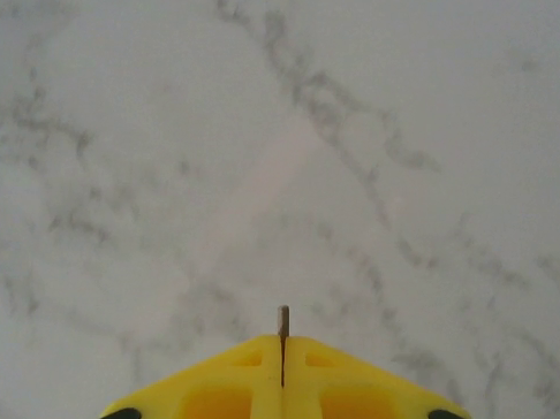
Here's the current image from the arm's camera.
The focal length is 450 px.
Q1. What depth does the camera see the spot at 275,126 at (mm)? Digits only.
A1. 151

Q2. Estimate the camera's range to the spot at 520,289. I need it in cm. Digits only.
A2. 13.8

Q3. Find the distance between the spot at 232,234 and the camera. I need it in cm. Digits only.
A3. 14.3

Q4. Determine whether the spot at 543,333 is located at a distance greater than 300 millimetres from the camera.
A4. no

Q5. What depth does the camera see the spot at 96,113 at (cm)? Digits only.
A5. 15.2

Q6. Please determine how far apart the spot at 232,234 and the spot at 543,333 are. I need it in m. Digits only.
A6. 0.100

